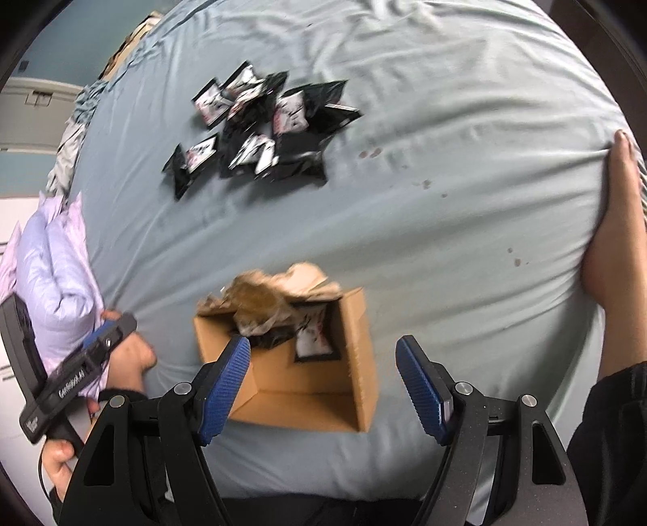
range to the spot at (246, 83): 0.257 m
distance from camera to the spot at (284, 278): 0.214 m
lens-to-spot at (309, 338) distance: 0.269 m
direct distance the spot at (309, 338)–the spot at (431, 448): 0.235 m
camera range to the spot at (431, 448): 0.261 m
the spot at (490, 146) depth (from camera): 0.193 m
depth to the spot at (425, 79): 0.201 m
